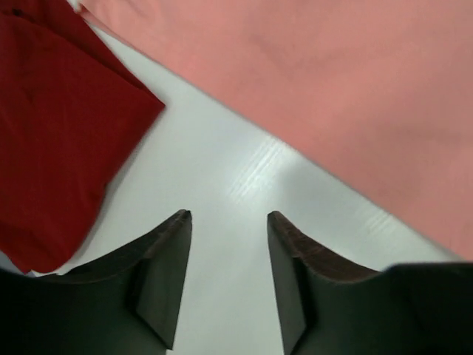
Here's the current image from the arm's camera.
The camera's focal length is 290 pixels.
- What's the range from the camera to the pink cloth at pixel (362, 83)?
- The depth is 238 mm.
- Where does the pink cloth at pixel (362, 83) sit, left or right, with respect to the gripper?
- Right!
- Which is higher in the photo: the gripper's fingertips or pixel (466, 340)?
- The gripper's fingertips are higher in the photo.
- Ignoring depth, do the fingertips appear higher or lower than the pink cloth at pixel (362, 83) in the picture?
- The fingertips are lower in the picture.
